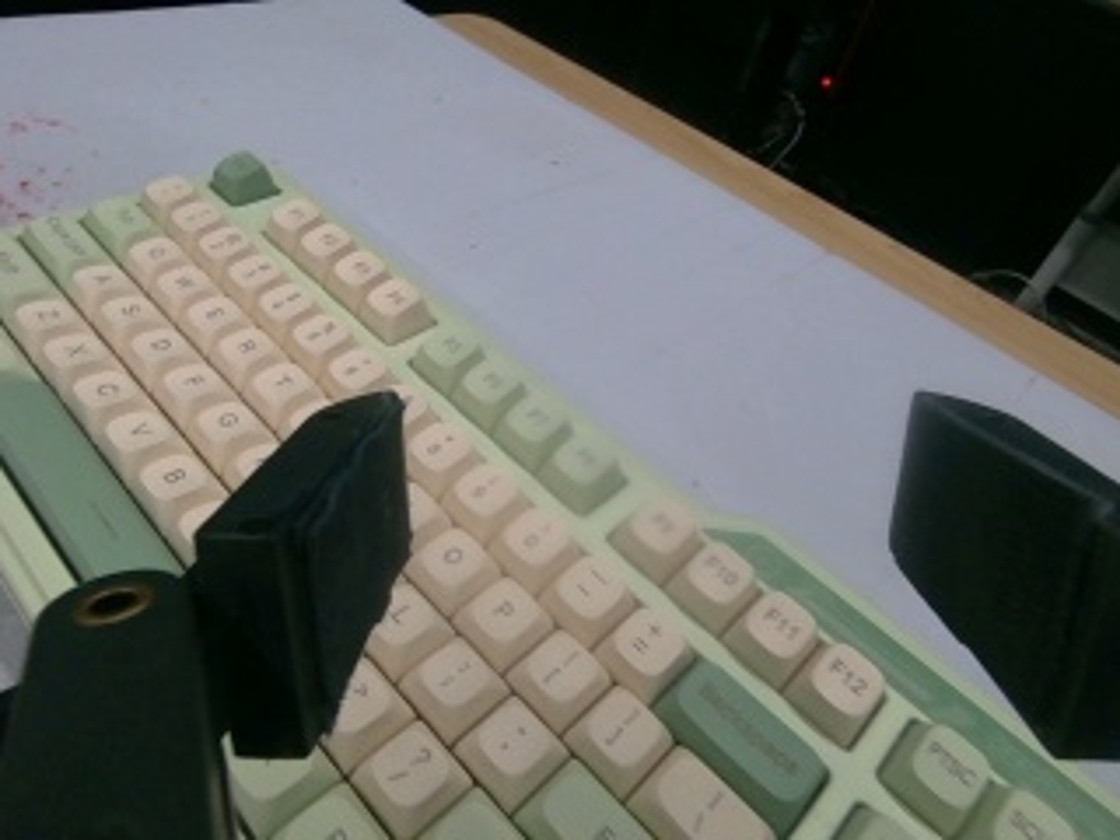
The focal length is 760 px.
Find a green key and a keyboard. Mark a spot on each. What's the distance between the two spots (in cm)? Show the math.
Green key: pixel (722, 726), depth: about 16.4 cm
Keyboard: pixel (631, 680), depth: about 17.2 cm
Difference in the image plane: about 2.1 cm
Depth difference = 17.2 - 16.4 = 0.8 cm
Distance = sqrt(difference in the image plane^2 + depth difference^2) = sqrt(2.1^2 + 0.8^2) = 2.2 cm
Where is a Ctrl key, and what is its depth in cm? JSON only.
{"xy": [932, 771], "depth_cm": 16.3}
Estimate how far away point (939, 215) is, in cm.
162.1
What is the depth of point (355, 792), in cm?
15.0
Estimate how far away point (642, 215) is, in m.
0.398
